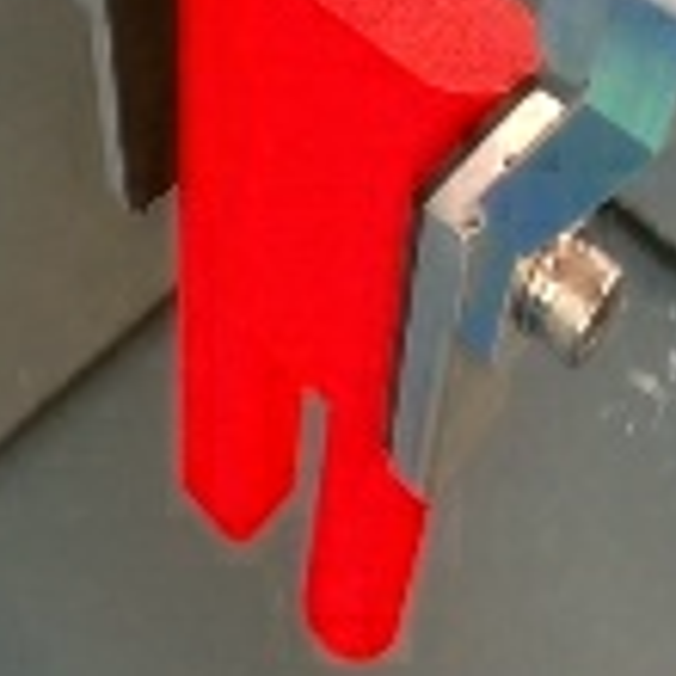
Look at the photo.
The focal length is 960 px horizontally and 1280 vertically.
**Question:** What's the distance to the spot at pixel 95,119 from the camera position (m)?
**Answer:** approximately 0.311m

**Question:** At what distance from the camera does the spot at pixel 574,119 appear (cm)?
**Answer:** approximately 9.8cm

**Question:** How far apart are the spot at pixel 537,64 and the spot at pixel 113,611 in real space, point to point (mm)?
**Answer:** approximately 198mm

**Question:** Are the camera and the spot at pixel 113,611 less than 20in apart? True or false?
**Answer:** true

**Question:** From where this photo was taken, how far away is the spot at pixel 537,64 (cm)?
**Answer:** approximately 11.5cm

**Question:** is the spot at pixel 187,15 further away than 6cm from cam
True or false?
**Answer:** true

